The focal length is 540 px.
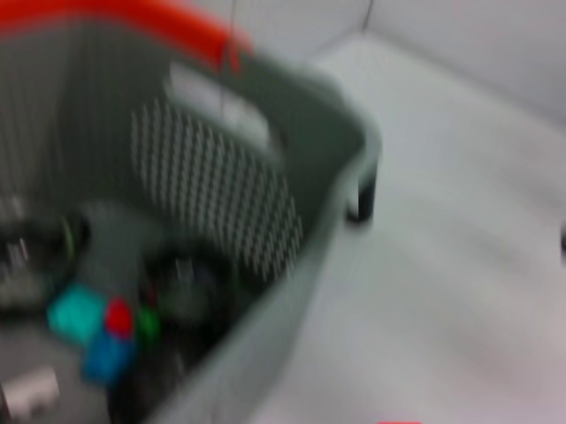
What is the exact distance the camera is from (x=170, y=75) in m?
0.39

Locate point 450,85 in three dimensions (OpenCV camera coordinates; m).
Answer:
(0.263, -0.199, 0.824)

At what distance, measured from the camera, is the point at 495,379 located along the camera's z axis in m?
0.45

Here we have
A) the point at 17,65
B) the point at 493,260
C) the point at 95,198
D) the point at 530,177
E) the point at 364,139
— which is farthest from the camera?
the point at 530,177

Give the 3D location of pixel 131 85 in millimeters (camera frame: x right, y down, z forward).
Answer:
(-110, -98, 407)

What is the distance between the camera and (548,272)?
557 mm

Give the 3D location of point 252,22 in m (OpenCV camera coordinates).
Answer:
(-0.027, -0.211, 0.591)

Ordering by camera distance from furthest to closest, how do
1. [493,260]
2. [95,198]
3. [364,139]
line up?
[493,260] → [95,198] → [364,139]

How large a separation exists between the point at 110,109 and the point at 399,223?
0.31m

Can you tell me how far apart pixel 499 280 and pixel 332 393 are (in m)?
0.23

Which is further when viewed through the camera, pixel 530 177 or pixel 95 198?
pixel 530 177

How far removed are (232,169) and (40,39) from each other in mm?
155

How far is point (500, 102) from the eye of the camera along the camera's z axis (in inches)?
32.07

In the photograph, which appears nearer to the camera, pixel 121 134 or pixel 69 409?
pixel 69 409

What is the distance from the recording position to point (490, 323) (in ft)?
1.61

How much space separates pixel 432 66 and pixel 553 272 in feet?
1.36

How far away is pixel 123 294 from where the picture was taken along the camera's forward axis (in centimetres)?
43.6

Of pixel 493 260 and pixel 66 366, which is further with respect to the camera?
pixel 493 260

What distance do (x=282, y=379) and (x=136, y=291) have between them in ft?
0.45

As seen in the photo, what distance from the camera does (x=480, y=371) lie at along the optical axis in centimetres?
45.0

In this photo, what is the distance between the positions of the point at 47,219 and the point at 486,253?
1.377ft

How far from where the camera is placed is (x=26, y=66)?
36.8 cm

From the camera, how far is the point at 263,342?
11.27 inches
